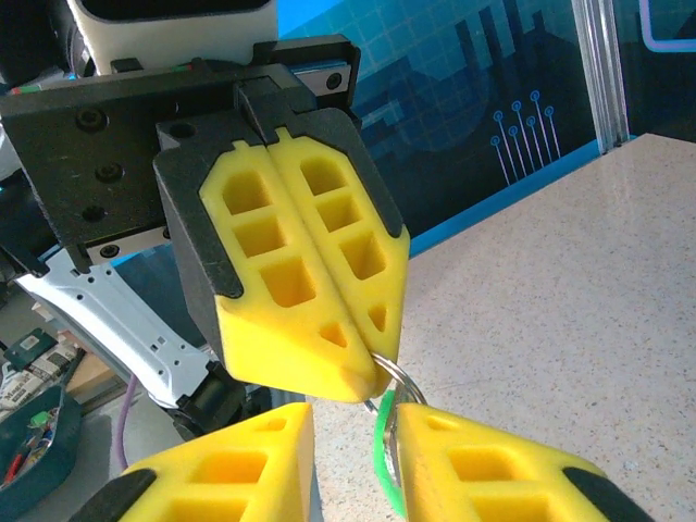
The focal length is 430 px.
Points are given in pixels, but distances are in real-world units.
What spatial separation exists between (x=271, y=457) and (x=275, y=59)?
4.44 inches

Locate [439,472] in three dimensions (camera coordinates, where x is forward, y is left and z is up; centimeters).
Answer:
(6.3, -1.4, -3.1)

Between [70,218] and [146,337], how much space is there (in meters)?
0.370

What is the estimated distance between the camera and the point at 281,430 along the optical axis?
77 millimetres

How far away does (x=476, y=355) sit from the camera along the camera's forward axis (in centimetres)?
52.1

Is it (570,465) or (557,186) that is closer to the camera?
(570,465)

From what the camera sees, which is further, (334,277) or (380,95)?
(380,95)

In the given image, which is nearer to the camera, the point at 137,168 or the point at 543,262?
the point at 137,168

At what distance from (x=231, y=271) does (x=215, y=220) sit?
1.2 cm

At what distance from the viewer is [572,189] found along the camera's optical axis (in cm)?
70.1

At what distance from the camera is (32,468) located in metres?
0.645

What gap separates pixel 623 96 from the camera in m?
0.745

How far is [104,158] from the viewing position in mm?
106

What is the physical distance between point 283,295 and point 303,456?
0.114 feet

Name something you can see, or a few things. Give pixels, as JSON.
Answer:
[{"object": "keyring", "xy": [408, 381]}]

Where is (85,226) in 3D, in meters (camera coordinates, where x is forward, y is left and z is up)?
(0.118, 0.074, 0.011)

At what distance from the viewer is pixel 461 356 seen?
1.741 ft

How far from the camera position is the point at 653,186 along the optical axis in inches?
24.35
